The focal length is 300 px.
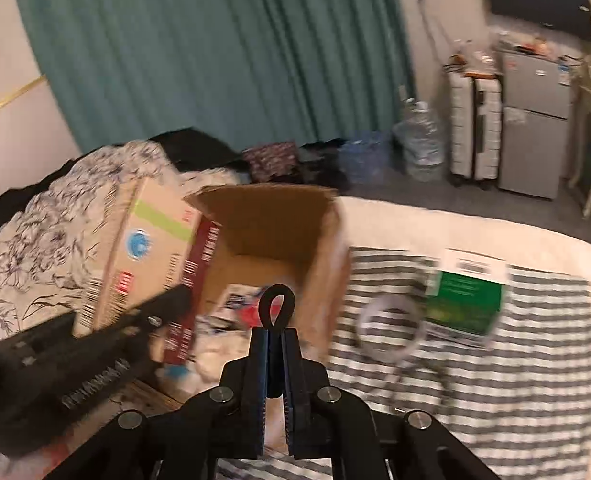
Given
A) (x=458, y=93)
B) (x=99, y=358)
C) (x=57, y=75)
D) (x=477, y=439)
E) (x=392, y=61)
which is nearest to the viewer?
(x=99, y=358)

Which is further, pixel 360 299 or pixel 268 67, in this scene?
pixel 268 67

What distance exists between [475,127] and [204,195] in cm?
141.9

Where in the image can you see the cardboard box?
(321, 245)

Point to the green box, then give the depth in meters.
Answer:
[466, 302], 0.253 meters

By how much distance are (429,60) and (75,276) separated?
1942 mm

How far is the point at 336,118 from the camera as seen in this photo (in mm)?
2048

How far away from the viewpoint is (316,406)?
0.078 meters

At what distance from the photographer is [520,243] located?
0.363 metres

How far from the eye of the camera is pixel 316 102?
2.002m

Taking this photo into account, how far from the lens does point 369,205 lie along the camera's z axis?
1.706ft

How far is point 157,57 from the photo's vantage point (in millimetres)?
1056

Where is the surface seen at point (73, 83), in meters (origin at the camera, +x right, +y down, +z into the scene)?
(-0.817, -0.618, 0.763)

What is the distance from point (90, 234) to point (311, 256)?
1.144 feet

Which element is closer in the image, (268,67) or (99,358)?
(99,358)

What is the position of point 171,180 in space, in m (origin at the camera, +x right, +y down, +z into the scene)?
(-0.249, -0.125, 0.557)

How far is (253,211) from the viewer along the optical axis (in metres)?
0.391

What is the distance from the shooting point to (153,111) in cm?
112.1

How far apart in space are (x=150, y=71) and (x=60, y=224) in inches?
39.40

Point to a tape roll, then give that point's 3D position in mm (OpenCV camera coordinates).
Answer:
[390,329], at (117, 106, 336)
